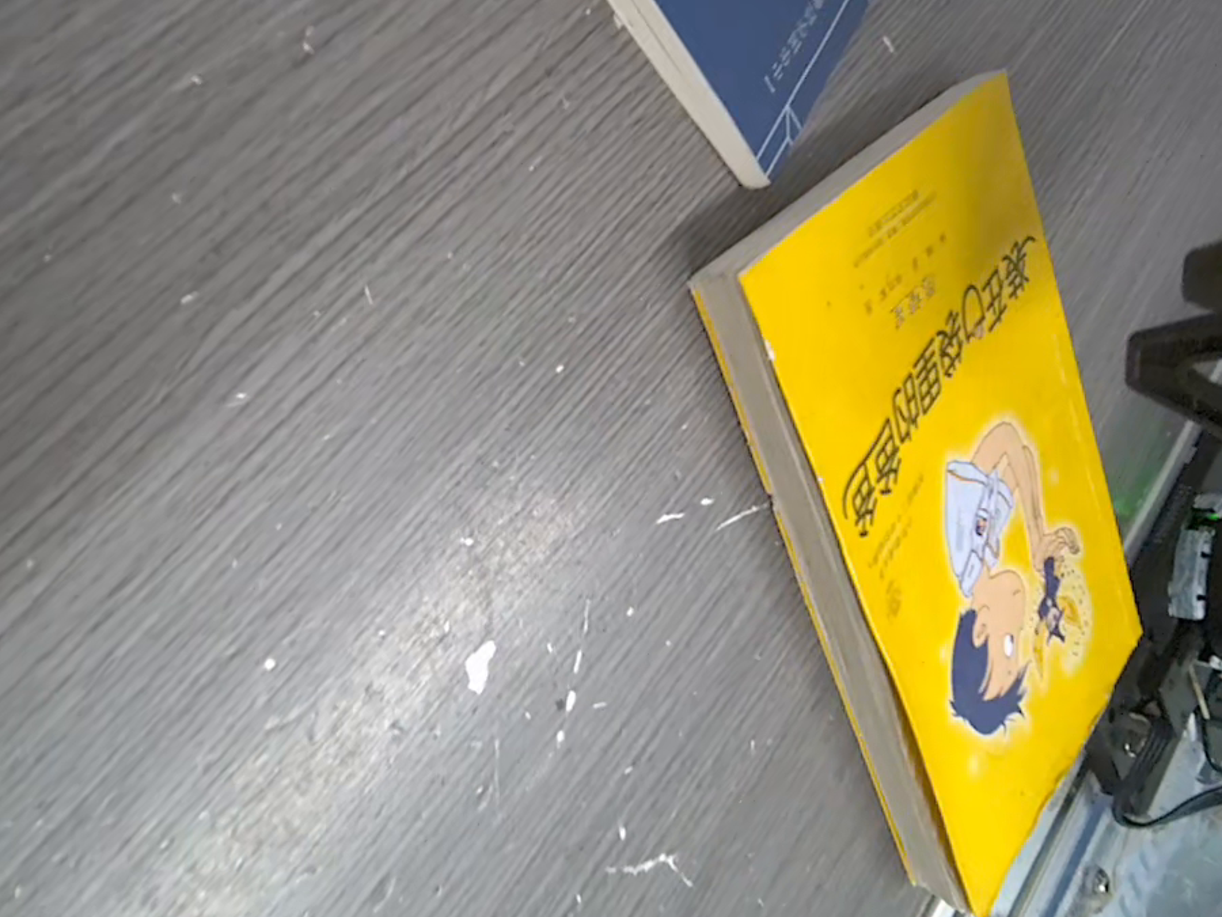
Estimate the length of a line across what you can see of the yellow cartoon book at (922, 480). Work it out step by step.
Real span: about 21.4 cm
Edge pixels: (846, 168), (1016, 858)
Span in pixels = sqrt((1016 - 846)^2 + (858 - 168)^2) = 711 px
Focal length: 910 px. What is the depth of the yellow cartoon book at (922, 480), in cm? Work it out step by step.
Depth = focal length * real span / span in pixels = 910 * 21.4 / 711 = 27.4 cm
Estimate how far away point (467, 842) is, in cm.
21.0
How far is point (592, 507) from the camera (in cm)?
22.6
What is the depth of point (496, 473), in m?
0.211
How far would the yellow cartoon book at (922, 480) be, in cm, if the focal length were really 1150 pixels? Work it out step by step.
Depth = focal length * real span / span in pixels = 1150 * 21.4 / 711 = 34.6 cm
